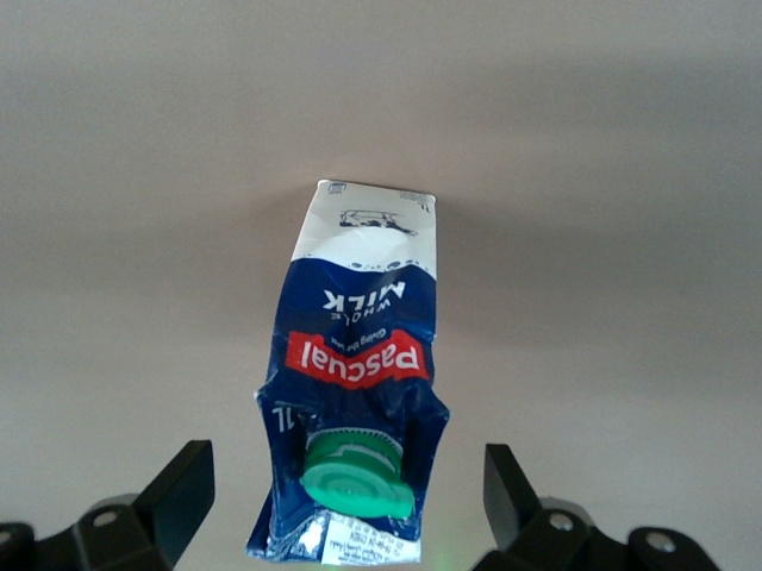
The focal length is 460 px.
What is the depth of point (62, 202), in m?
0.30
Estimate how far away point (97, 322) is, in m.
0.36
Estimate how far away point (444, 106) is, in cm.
26.3
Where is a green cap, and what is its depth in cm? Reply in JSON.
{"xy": [353, 464], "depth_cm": 13.1}
